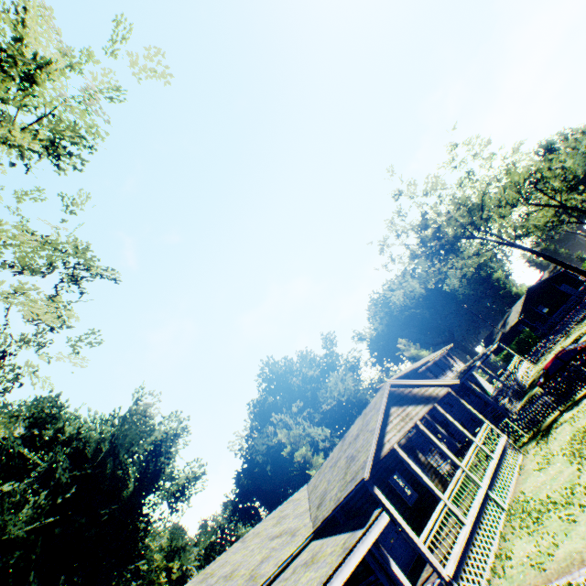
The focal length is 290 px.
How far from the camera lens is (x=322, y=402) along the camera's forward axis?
49.6 meters

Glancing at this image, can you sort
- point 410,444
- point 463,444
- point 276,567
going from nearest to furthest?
point 276,567 → point 463,444 → point 410,444

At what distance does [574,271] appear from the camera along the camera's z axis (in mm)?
29547

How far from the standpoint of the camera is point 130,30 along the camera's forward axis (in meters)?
6.52

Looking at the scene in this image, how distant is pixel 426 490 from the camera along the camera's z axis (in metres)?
17.5

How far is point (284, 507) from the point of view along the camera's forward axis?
57.9 feet

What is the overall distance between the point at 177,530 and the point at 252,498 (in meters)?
24.4

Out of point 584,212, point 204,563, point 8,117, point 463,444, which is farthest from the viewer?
point 204,563

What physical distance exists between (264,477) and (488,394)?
33.1 m

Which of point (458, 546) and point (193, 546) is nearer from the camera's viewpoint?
point (458, 546)

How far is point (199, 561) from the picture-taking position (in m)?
59.4

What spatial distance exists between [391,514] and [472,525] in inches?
143

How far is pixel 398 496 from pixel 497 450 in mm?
5816

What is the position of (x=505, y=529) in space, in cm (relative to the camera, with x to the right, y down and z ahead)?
(805, 896, 1109)

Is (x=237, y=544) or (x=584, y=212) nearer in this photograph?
(x=237, y=544)

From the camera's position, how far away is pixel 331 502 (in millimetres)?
11938

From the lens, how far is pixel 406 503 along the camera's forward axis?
1627cm

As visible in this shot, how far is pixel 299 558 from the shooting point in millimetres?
10867

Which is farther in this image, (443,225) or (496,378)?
(443,225)

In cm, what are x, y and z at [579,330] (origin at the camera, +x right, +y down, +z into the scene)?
(2866, 371, 2934)

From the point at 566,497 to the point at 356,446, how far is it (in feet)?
23.3

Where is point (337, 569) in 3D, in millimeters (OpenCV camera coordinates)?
(1230, 7673, 8117)

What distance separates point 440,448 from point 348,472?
487 cm
